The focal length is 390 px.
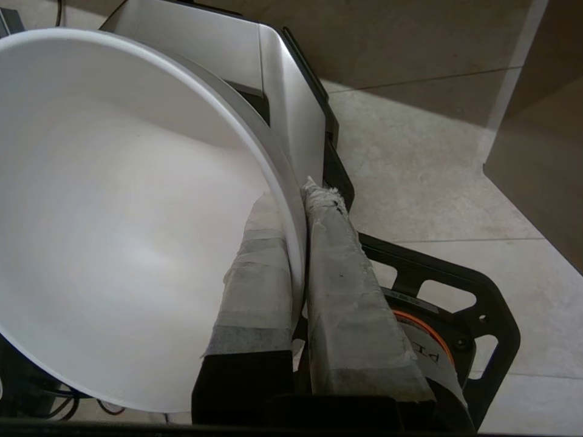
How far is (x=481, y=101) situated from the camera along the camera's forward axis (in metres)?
0.759

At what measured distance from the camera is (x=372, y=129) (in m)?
0.821

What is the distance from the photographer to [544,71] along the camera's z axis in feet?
1.950

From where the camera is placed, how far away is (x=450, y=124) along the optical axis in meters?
0.785

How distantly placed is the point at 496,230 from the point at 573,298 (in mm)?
216

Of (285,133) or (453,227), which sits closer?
(285,133)

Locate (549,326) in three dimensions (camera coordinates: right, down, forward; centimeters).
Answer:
(55.7, 23.5, 88.1)

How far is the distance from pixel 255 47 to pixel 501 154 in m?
0.444

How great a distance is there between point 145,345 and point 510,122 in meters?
0.711

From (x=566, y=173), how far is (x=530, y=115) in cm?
18.5

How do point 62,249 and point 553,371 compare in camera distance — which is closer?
point 62,249

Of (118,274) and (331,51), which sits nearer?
(118,274)

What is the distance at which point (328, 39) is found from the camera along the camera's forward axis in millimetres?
781

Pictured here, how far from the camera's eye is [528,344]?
0.903 m

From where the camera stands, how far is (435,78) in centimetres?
76.4

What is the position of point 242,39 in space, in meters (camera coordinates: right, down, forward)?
(-0.074, -0.270, 0.586)

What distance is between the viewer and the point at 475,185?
81.4 centimetres
